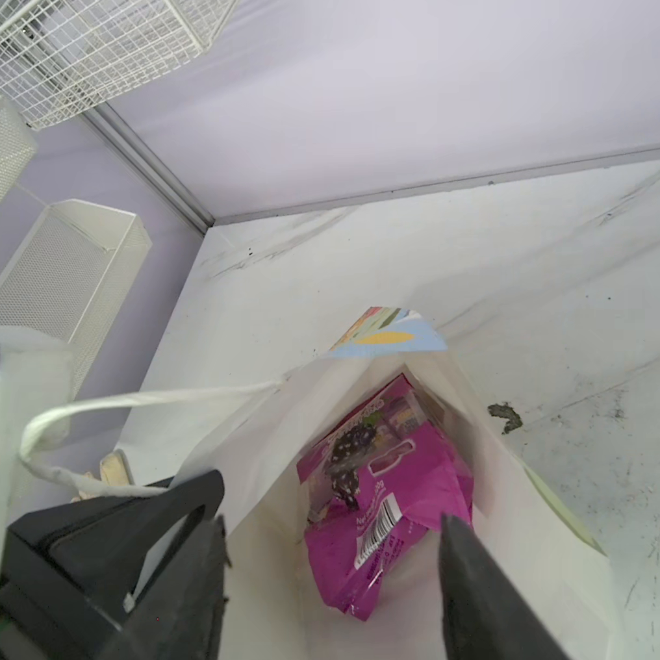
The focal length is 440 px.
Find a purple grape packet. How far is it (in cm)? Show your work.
Location: (387, 475)
Endpoints: (309, 559), (447, 439)
Apparent size = √((447 − 309)² + (559 − 439)²) = 183 px
True size ≈ 12.6 cm
Depth = focal length × true size ÷ apparent size = 440 × 12.6 ÷ 183 = 30.3 cm
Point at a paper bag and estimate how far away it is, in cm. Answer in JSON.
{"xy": [379, 654], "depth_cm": 28.5}
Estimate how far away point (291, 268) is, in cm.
64.2
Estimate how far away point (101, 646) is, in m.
0.119
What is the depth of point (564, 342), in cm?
41.4
